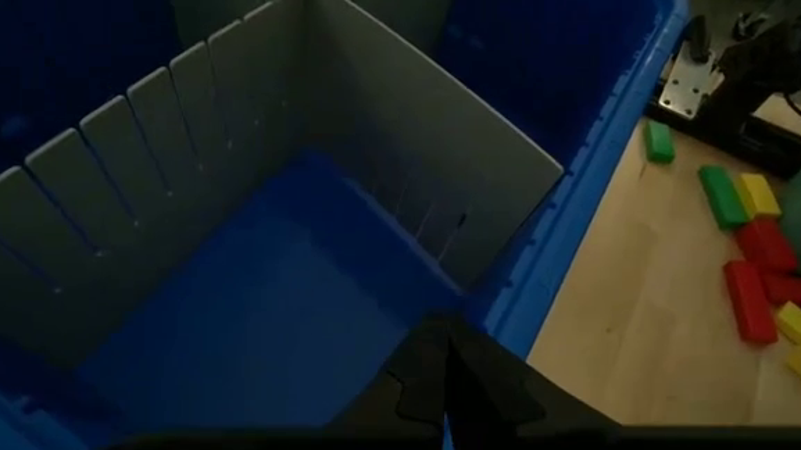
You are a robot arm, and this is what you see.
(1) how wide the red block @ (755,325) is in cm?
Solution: 3.5 cm
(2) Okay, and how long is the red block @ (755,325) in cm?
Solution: 9.1 cm
